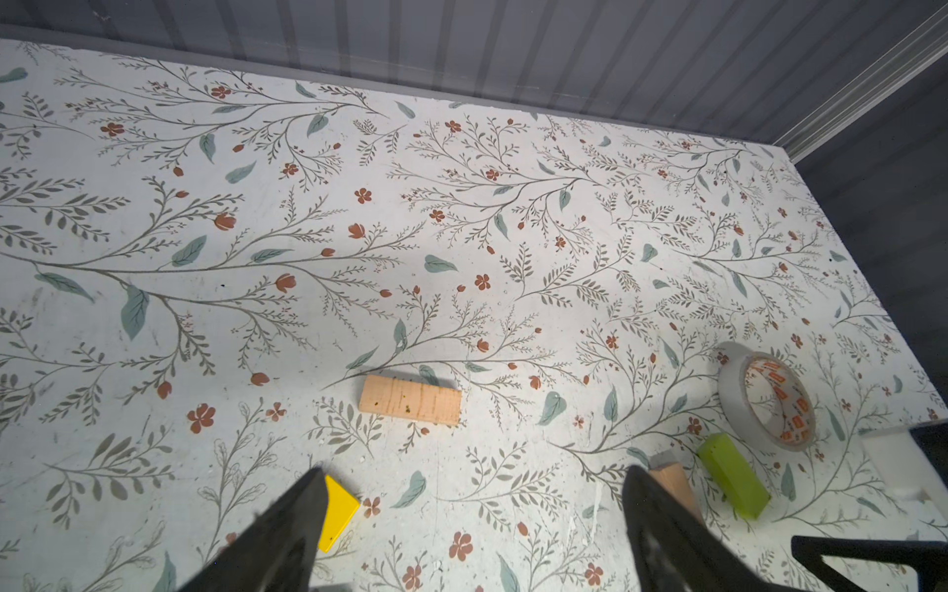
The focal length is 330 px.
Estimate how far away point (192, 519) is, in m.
0.206
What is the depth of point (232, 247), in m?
0.278
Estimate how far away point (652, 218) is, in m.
0.428
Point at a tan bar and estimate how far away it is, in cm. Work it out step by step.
Pixel: (410, 406)
Opposite edges: (362, 392), (460, 408)
Size in pixels = √((460 − 362)² + (408 − 392)²) = 99 px
Real size ≈ 7.5 cm
Distance = focal length × real size / size in pixels = 330 × 7.5 / 99 = 25.0 cm
